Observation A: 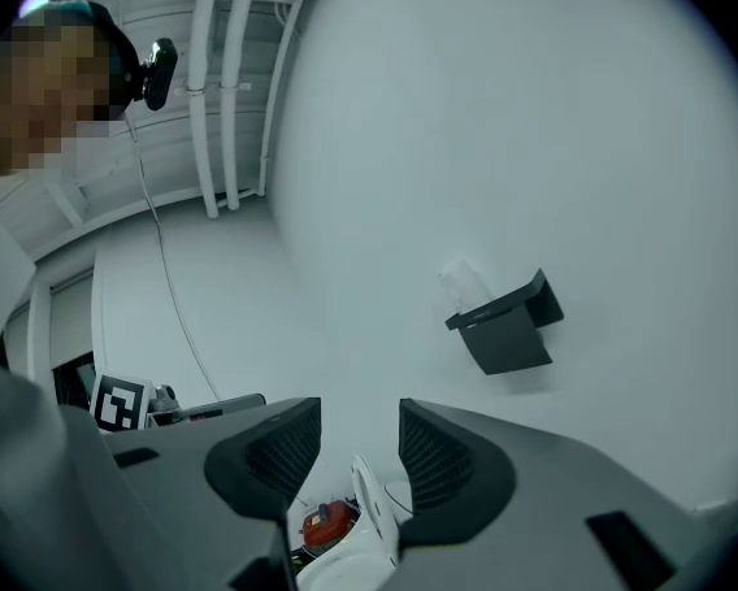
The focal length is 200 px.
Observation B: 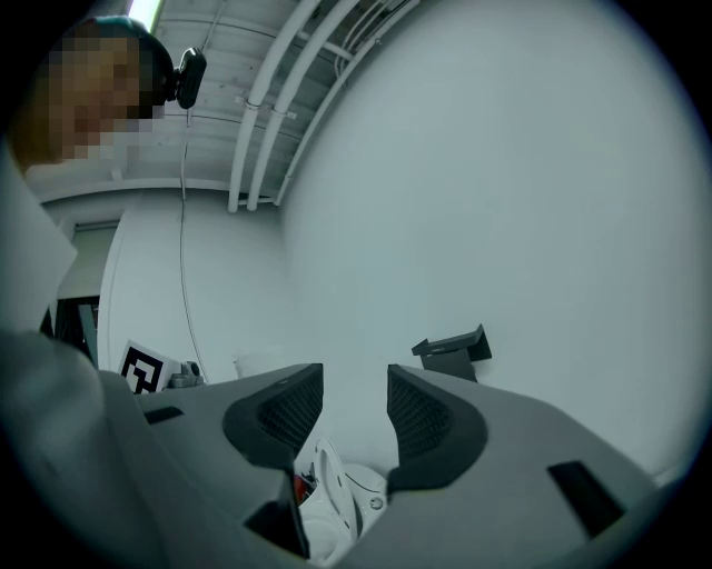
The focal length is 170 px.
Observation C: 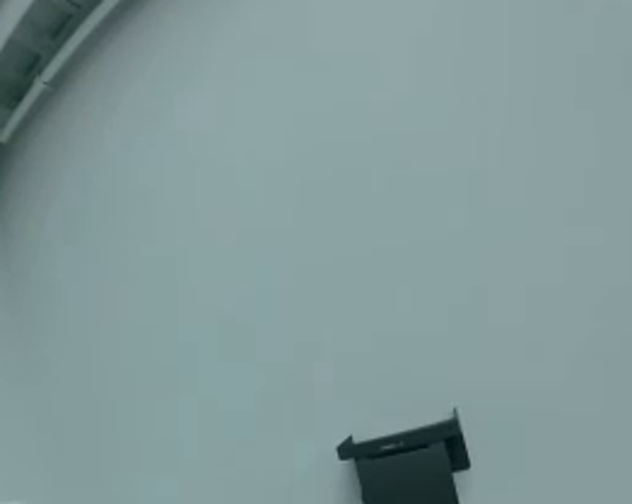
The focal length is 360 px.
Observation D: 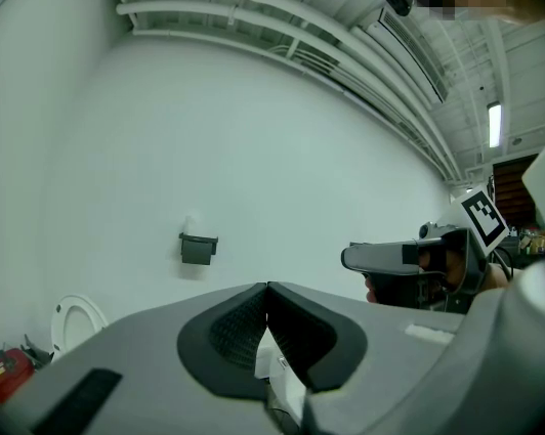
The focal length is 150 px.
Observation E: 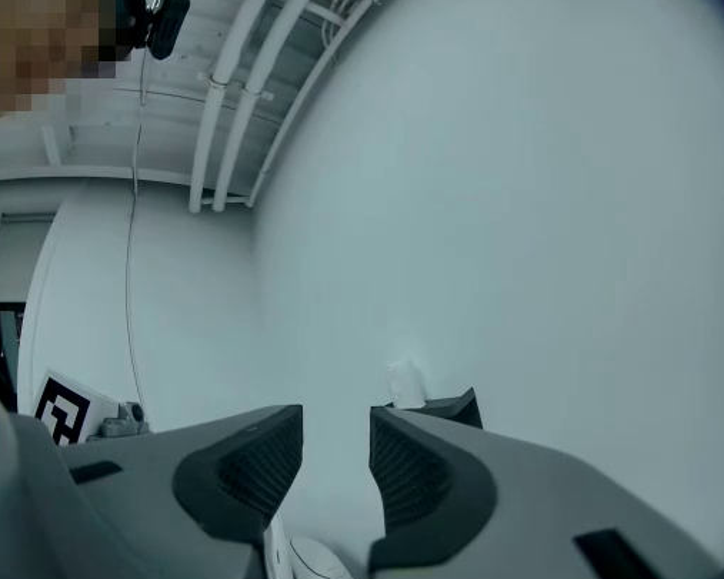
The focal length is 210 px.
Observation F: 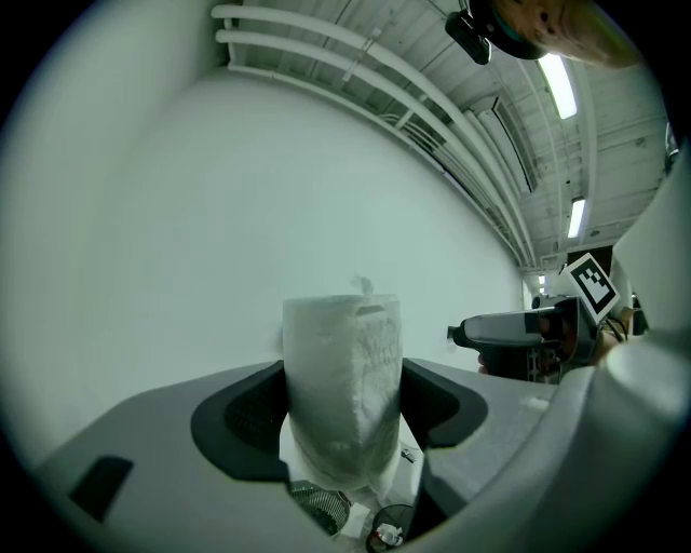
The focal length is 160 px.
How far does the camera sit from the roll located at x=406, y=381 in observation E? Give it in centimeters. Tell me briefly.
44.9 centimetres, roughly.
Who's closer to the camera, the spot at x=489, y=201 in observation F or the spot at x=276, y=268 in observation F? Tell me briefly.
It looks like the spot at x=276, y=268 in observation F is nearer.
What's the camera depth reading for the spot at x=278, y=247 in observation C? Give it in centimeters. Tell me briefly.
Estimated at 75.1 centimetres.
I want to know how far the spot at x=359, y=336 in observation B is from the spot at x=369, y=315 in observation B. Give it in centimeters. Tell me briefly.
13.2 centimetres or so.
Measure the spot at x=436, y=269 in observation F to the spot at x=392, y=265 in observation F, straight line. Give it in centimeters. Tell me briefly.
About 46.2 centimetres, straight-line.
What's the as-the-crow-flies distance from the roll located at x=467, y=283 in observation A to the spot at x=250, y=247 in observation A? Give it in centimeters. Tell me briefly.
About 155.4 centimetres, straight-line.
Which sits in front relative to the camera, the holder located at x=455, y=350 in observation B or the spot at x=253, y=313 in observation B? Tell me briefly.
The holder located at x=455, y=350 in observation B is closer to the camera.
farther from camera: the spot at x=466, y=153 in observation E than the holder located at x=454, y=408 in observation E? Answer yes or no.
Yes.
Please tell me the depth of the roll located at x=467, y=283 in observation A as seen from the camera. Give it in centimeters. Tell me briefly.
36.2 centimetres.
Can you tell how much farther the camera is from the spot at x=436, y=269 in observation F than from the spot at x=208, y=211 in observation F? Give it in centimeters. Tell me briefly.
My estimate is 60.4 centimetres.
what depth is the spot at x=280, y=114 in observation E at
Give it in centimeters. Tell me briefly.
Maybe 130.6 centimetres.
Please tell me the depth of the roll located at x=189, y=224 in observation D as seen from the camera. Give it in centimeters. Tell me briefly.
I'd estimate 68.0 centimetres.
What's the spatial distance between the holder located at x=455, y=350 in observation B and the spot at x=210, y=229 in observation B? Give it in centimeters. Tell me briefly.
~190.0 centimetres
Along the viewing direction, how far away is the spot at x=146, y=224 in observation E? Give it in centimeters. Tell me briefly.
Its depth is about 112.6 centimetres.
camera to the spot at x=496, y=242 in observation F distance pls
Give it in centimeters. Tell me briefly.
Looks like 210.0 centimetres.
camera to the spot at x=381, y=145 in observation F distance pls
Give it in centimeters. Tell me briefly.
Close to 104.9 centimetres.
